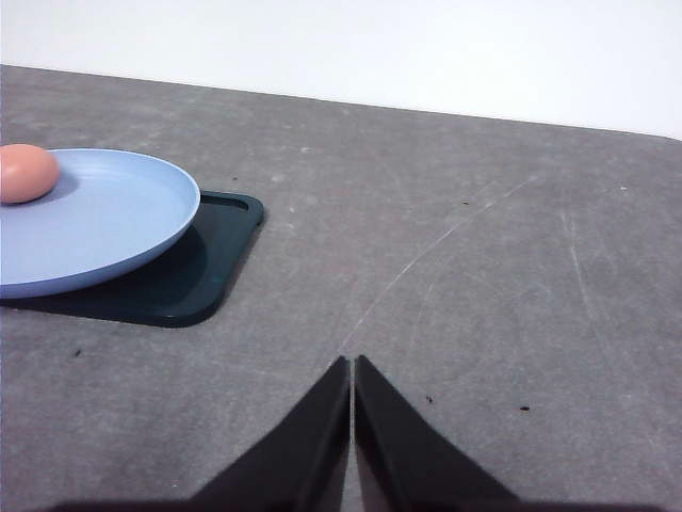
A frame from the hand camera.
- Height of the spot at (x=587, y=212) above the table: 0 mm
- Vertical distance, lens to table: 209 mm
